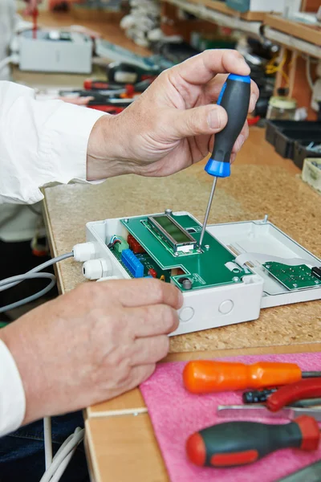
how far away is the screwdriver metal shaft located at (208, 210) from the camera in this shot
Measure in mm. roughly 749 mm
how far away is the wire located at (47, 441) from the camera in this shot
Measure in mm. roughly 708 mm
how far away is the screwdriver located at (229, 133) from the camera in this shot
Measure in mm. roughly 725 mm
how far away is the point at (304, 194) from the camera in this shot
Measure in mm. roughly 1002 mm
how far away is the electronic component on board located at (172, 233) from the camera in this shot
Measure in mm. roughly 756 mm
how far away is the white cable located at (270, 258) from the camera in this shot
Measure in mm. roughly 781 mm
